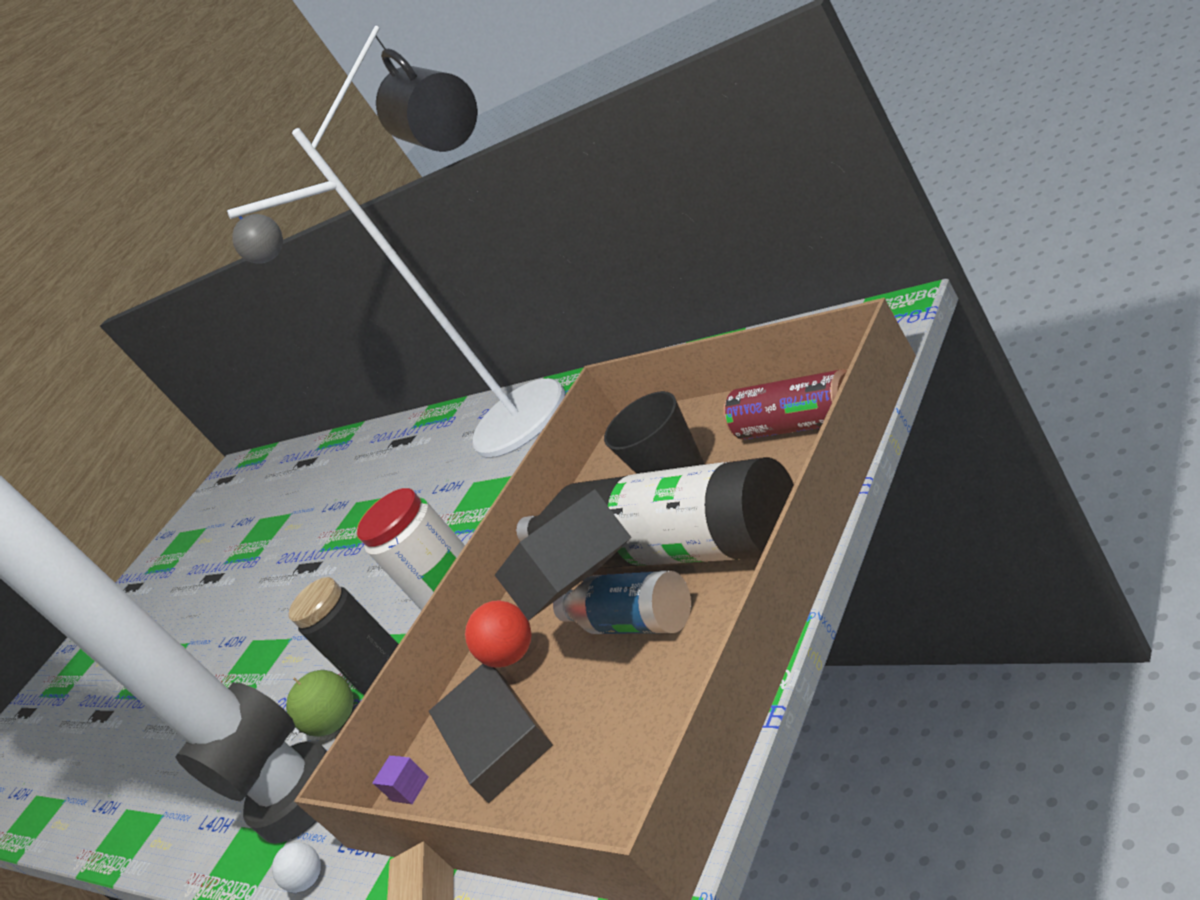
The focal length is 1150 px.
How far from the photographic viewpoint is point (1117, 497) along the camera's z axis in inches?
69.15

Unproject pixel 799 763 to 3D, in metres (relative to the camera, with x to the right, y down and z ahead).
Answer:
(0.296, 0.466, 1.714)

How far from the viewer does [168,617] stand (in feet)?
5.679

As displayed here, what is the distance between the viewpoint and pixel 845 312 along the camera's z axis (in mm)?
1142

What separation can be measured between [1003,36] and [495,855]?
10.117 feet

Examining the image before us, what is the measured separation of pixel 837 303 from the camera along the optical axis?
4.294 feet

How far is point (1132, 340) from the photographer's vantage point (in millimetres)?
2006

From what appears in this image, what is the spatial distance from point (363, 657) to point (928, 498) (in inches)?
28.82

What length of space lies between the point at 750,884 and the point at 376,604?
2.192 ft

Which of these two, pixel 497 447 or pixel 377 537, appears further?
pixel 497 447

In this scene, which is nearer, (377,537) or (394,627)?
(377,537)

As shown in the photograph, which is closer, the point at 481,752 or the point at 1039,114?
the point at 481,752

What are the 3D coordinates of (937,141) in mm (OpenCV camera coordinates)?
(884, -808, 3021)

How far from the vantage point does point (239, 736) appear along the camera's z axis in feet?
3.559

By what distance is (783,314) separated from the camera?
135.4cm

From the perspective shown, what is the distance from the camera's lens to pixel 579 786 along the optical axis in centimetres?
94.9

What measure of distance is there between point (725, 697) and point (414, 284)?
77.3cm
